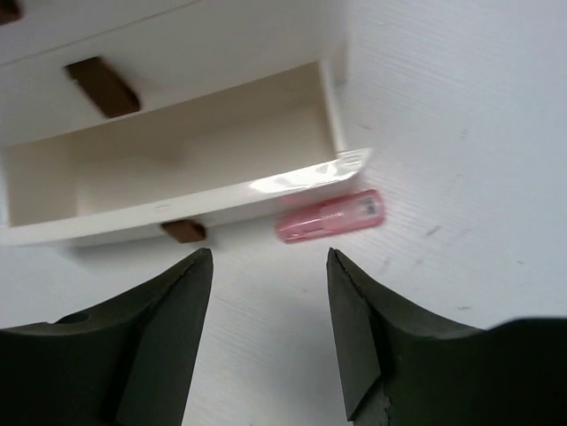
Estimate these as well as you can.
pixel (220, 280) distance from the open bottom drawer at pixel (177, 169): 103 millimetres
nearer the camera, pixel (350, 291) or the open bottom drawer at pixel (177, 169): pixel (350, 291)
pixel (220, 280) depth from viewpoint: 288 millimetres
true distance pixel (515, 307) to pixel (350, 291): 215 millimetres
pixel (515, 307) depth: 250 millimetres
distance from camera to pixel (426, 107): 272 millimetres
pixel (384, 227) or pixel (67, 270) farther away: pixel (67, 270)
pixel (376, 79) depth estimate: 280 millimetres
